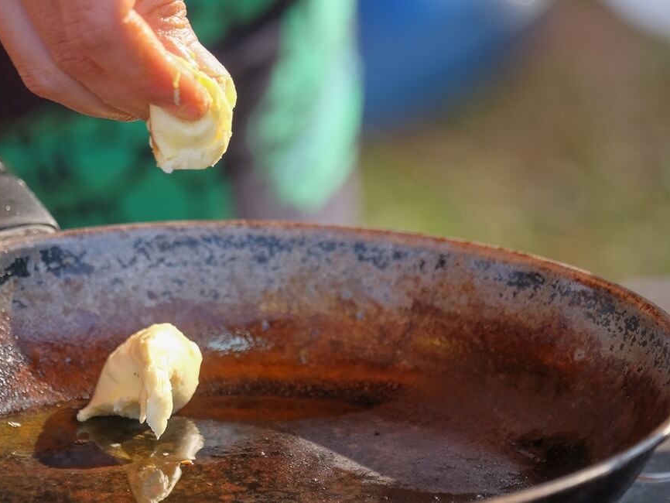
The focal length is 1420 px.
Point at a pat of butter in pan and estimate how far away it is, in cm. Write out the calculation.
Position in the image: (148, 378)
Edges: (80, 420), (194, 343)
Span in pixels = √((194 − 80)² + (420 − 343)²) = 138 px
Actual span ≈ 4.0 cm
Distance = focal length × actual span / span in pixels = 1420 × 4.0 / 138 = 41.2 cm
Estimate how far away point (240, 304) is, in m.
0.46
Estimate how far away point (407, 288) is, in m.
0.45
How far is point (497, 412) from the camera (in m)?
0.42
